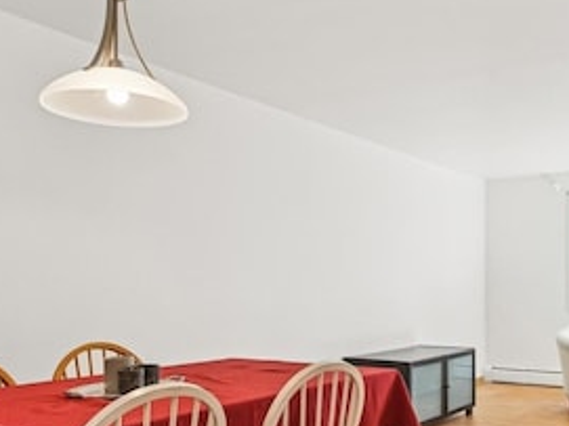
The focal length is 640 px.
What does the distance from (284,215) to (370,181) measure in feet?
4.02

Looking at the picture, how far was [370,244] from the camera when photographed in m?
5.58

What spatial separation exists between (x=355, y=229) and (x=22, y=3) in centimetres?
300

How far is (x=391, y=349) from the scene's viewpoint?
559 centimetres

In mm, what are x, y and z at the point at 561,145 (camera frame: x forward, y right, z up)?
(5595, 2507, 612)

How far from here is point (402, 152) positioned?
6067mm

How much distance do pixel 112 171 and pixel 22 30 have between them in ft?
2.54

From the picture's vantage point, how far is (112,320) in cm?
363

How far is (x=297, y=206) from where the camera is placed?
4.88m

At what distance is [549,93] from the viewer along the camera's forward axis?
412 centimetres

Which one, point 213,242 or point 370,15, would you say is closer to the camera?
point 370,15

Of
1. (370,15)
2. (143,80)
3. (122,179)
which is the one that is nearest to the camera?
(143,80)

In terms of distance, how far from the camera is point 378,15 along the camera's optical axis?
309 cm

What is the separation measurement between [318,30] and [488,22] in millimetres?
835

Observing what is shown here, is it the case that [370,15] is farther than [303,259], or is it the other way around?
[303,259]

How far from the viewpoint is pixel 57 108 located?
2.42 m

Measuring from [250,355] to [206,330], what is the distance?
0.41 metres

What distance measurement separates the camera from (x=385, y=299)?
5670 mm

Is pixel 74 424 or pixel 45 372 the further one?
pixel 45 372

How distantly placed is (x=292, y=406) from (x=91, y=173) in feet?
6.71

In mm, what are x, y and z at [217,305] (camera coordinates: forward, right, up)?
(4196, -408, -600)

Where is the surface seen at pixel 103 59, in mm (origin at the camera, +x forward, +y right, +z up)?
(2211, -547, 470)

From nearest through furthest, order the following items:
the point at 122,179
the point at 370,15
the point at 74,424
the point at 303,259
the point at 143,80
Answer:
the point at 74,424
the point at 143,80
the point at 370,15
the point at 122,179
the point at 303,259
